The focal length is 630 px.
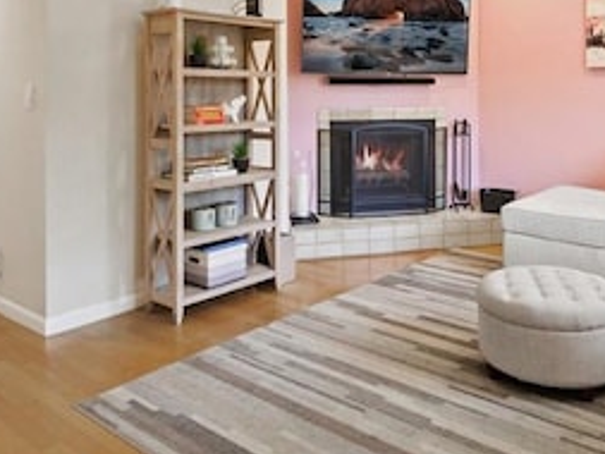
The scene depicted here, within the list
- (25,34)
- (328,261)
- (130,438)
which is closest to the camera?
(130,438)

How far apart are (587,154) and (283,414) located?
327 cm

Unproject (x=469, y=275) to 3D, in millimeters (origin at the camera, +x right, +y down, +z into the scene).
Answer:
(1117, 292, 4175)

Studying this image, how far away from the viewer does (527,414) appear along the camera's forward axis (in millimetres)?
2519

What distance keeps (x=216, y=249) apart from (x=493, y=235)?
2.36 meters

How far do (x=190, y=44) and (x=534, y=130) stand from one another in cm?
282

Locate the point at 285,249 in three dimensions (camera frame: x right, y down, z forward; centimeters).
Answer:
(-9, 11, 416)

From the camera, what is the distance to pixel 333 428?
2475mm

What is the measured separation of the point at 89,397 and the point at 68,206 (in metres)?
1.07

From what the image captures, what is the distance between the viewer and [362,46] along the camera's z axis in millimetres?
4701

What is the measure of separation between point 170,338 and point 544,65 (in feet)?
11.2

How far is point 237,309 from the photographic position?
12.4ft

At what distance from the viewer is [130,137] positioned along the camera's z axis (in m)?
3.61

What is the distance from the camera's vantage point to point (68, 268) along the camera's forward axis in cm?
347

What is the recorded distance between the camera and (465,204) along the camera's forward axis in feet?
17.1

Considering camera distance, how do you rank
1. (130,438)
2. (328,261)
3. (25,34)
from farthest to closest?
(328,261)
(25,34)
(130,438)

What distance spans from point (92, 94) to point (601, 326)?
271 cm

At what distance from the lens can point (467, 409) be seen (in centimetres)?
256

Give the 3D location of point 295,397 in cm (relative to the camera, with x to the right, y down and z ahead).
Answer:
(-1, 66, 271)

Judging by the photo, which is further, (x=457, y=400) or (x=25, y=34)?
(x=25, y=34)

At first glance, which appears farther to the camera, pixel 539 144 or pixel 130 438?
pixel 539 144

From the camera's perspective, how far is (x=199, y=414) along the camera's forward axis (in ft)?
8.59

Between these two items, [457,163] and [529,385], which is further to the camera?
[457,163]
